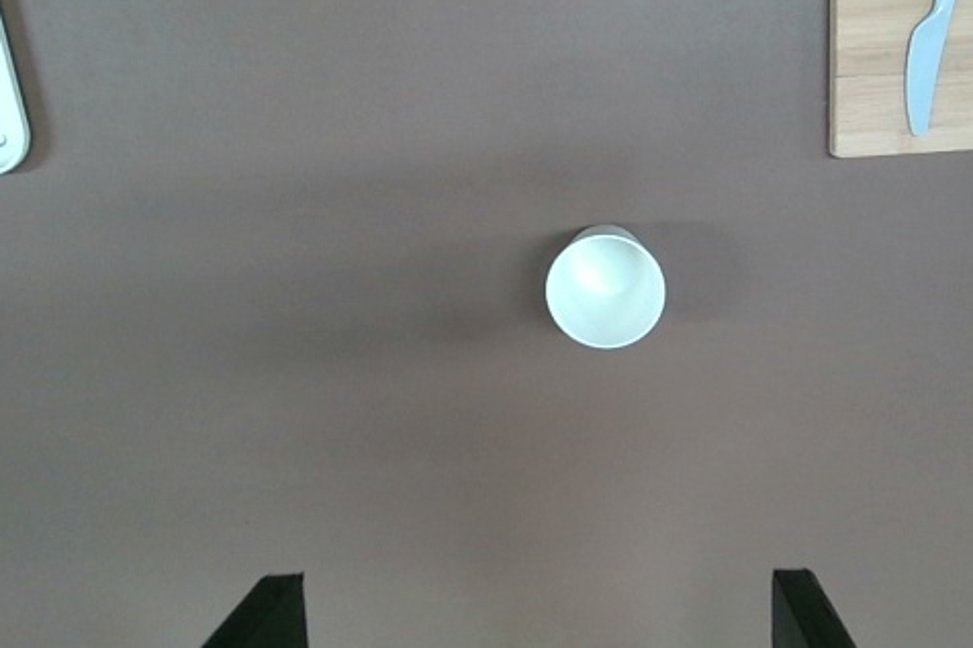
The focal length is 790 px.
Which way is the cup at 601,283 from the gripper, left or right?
right

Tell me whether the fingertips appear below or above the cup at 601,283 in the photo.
below

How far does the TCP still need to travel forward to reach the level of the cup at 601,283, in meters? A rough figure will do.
0.41 m

